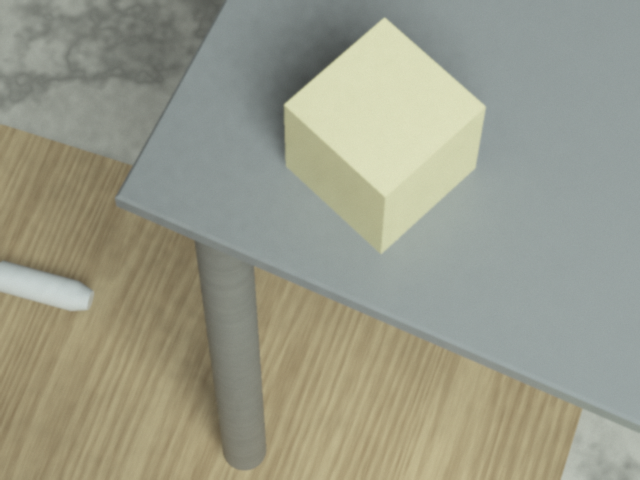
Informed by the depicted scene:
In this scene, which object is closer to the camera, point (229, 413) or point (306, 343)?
point (229, 413)

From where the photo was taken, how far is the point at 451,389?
0.861 meters

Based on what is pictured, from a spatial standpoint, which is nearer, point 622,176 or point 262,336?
point 622,176

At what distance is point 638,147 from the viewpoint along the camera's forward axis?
0.605 metres

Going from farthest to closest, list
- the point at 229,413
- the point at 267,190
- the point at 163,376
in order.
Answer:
the point at 163,376, the point at 229,413, the point at 267,190

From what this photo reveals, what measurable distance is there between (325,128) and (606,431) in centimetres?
33.5

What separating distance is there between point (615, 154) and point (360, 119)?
8.7cm

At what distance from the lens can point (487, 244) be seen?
59.2 cm

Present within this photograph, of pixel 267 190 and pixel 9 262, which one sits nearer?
pixel 267 190

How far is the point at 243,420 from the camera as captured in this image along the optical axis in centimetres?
78.6

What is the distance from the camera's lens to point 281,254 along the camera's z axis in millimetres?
591

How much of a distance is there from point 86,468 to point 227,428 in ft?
0.261

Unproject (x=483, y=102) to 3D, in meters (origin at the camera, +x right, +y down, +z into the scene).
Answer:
(0.049, -0.041, 0.610)

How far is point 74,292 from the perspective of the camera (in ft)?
2.833

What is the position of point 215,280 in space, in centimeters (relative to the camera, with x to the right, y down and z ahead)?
(-3.4, 1.3, 65.6)

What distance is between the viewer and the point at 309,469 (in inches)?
33.32

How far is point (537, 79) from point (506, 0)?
0.029 metres

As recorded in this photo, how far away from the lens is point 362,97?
0.566 meters

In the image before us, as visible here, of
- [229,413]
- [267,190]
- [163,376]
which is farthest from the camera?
[163,376]

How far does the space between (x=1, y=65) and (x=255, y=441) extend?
0.226 m

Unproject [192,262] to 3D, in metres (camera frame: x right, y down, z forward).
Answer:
(-0.055, 0.010, 0.883)

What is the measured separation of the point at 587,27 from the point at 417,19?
0.170 feet

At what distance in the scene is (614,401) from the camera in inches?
22.56
